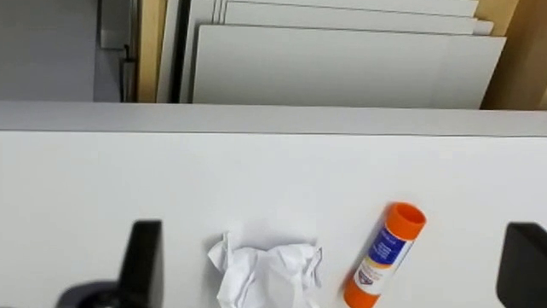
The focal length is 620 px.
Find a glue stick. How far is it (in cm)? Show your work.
Pixel: (405, 219)
Endpoints: (351, 307), (413, 206)
Size in pixels = √((413 − 351)² + (307 − 206)²) = 119 px
True size ≈ 10.0 cm
Distance = focal length × true size / size in pixels = 620 × 10.0 / 119 = 52.1 cm
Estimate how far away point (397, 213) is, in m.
0.480
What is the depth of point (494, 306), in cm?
58.7
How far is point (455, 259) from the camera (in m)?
0.542
